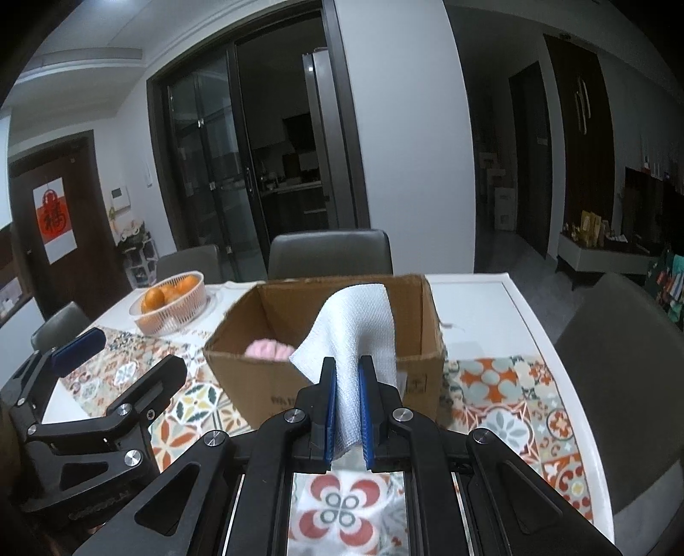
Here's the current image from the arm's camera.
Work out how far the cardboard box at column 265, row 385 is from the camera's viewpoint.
23.5cm
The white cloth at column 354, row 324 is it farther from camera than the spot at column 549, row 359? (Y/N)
N
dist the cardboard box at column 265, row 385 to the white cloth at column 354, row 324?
14.7cm
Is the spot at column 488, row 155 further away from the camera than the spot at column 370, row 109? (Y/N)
Y
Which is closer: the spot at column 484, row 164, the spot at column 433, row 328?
The spot at column 433, row 328
